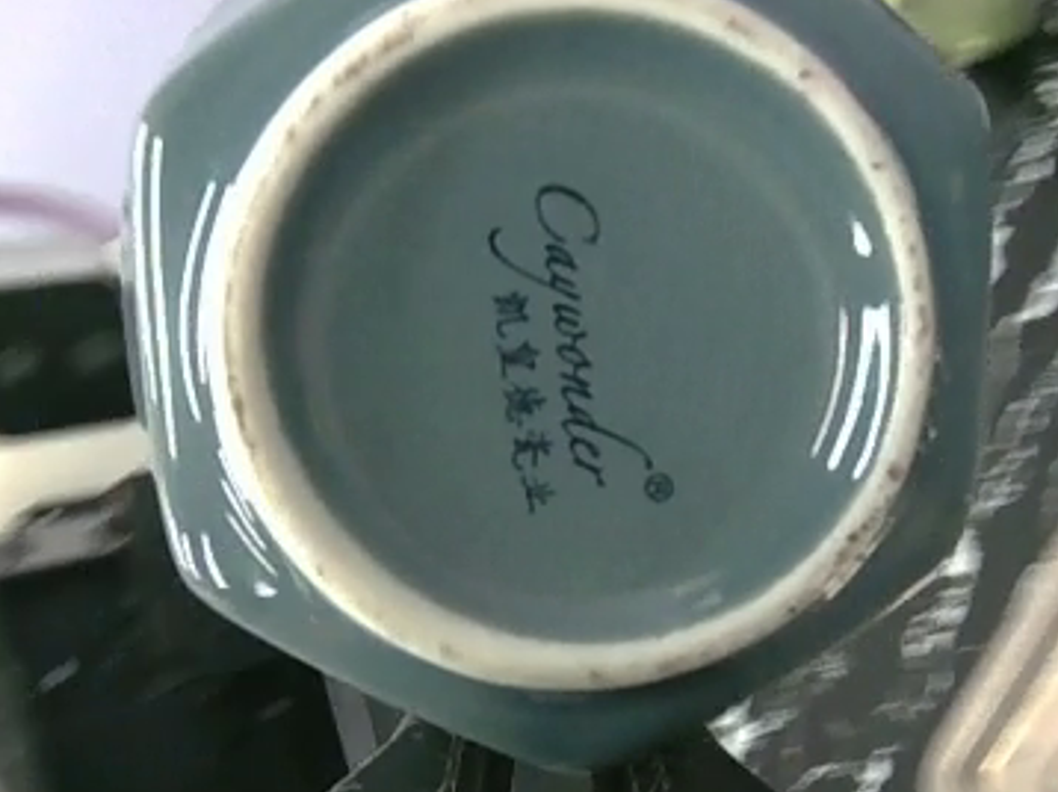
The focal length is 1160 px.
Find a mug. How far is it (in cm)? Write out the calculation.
Location: (557, 231)
Edge pixels: (155, 96), (961, 499)
Apparent size = √((961 - 155)² + (499 - 96)²) = 901 px
Actual size ≈ 5.9 cm
Distance = focal length × actual size / apparent size = 1160 × 5.9 / 901 = 7.6 cm
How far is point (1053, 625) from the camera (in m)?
0.42
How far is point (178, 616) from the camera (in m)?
0.25
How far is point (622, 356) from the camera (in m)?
0.07
